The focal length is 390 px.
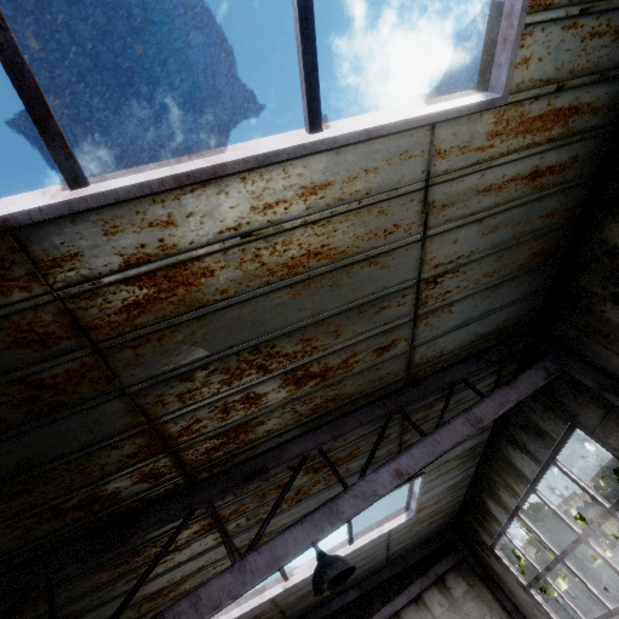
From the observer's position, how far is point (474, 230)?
12.0 feet

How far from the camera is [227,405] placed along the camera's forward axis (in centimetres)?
364

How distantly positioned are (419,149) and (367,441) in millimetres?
3826

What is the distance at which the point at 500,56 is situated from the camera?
109 inches

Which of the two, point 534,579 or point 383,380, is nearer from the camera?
point 383,380

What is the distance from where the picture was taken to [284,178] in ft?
8.53

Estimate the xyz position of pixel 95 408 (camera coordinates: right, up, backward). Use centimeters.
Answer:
(-165, -77, -304)

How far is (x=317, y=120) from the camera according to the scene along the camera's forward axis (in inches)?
100.0

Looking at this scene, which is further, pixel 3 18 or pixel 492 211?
pixel 492 211

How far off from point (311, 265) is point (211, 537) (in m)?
4.02

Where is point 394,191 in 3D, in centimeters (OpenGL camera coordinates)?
(66, 90, -302)

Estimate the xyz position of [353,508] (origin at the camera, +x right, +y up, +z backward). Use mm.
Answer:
(441, -1989, -3764)

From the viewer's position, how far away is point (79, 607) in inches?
182

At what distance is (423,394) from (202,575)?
165 inches

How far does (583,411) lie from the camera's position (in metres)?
5.11

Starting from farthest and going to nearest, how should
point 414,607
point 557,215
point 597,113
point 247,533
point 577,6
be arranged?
point 414,607 > point 247,533 > point 557,215 > point 597,113 > point 577,6

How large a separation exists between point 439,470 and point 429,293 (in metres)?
4.78

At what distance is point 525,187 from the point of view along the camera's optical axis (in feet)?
11.8

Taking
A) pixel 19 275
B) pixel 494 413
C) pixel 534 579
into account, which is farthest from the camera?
pixel 534 579

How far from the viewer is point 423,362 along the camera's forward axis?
15.3 ft

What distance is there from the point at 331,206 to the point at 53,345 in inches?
82.6

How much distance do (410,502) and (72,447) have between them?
6.90 m
